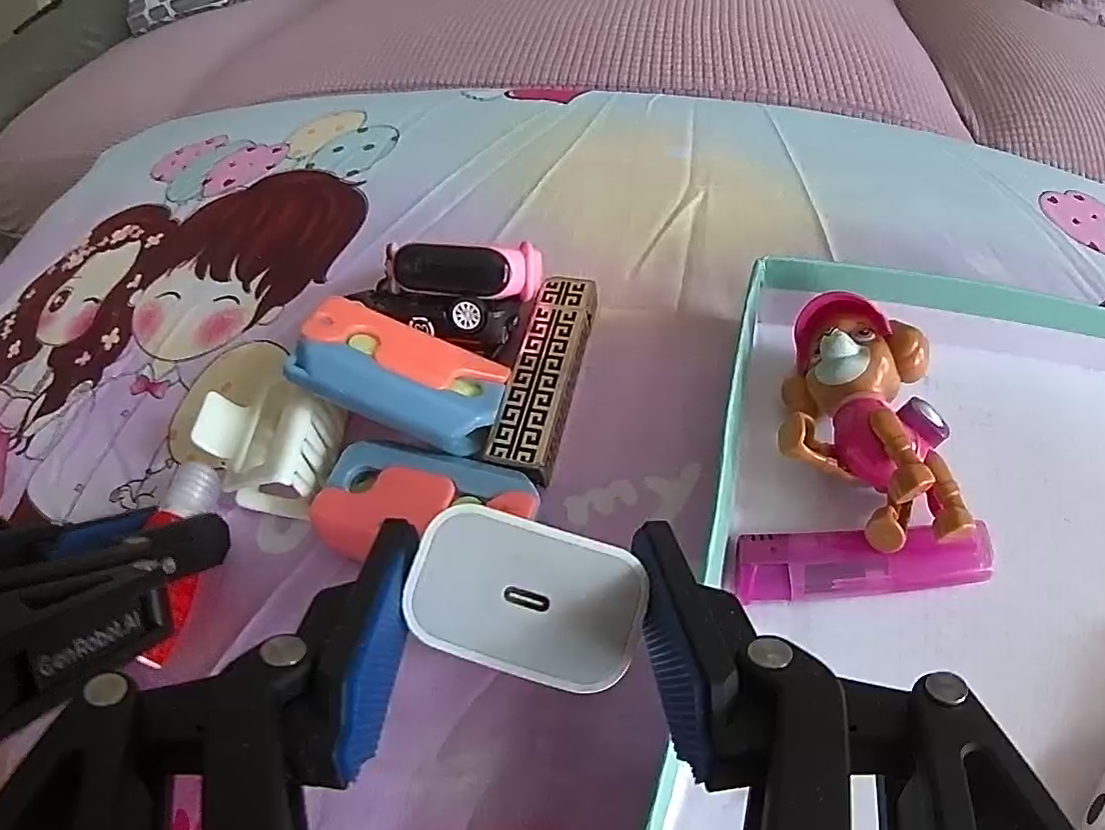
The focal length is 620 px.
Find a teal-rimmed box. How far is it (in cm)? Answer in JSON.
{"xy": [731, 430], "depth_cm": 16.0}
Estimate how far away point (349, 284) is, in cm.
26.9
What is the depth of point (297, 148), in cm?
36.9
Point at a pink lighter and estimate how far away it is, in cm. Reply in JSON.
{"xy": [866, 560], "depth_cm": 14.3}
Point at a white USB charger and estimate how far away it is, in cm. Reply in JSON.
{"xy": [522, 600], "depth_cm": 10.5}
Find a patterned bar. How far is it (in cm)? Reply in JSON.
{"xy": [542, 385], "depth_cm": 20.6}
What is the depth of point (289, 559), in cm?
19.4
